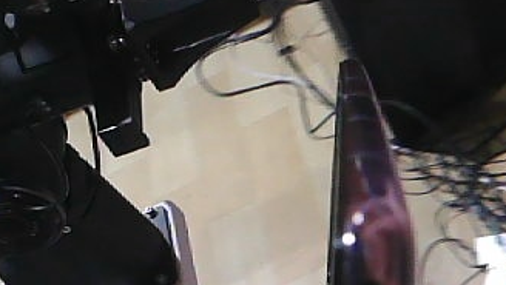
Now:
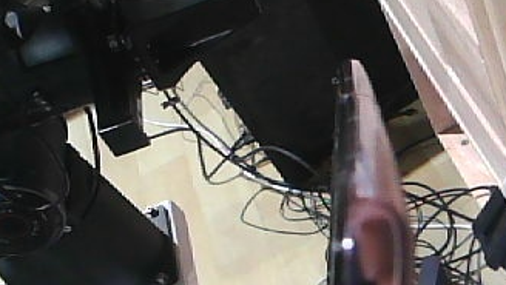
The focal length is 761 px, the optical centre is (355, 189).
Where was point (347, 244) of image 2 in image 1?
moved
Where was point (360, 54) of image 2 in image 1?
[493, 7]
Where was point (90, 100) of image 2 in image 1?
moved
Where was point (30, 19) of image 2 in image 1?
moved
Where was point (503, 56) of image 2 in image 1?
out of view
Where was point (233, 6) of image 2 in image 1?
moved
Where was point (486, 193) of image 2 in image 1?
out of view
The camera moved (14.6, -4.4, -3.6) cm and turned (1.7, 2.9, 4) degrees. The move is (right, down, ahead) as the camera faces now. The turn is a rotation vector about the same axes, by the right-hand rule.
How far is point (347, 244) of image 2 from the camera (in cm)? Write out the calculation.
Match in image 1: it moved, so can't triangulate
Depth ≈ 10.2 cm
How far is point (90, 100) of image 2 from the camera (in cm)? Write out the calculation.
Match in image 1: it moved, so can't triangulate
Depth ≈ 42.2 cm
